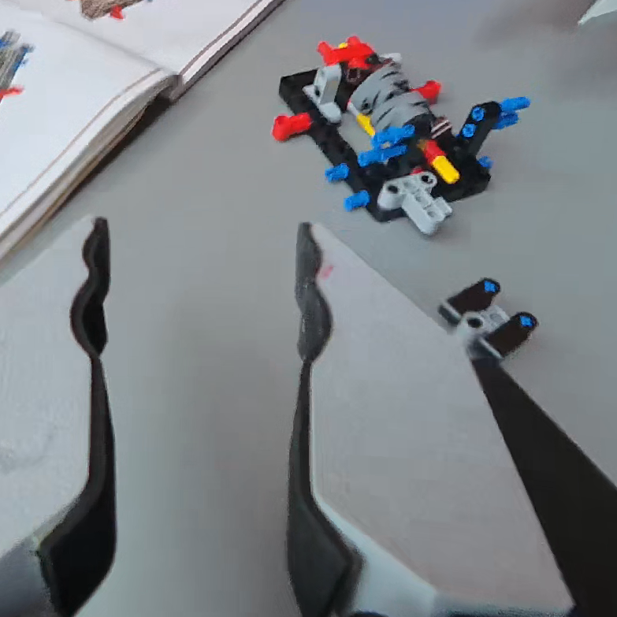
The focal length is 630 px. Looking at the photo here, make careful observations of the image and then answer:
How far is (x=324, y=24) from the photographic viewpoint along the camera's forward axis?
0.341 metres

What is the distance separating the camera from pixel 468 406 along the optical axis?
0.295 ft

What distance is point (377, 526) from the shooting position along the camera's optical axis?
0.238 ft

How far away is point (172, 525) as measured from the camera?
173 mm

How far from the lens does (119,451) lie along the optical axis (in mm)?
181

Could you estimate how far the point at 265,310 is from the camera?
223 mm

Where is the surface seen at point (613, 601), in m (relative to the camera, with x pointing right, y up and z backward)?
(0.029, -0.029, -0.069)

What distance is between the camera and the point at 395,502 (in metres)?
0.076

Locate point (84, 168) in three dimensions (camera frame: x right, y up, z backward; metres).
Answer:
(-0.088, 0.055, -0.234)

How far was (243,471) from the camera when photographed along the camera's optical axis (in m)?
0.187

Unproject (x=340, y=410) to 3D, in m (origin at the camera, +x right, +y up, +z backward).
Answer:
(0.003, -0.013, -0.087)

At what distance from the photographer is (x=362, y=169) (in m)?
0.263
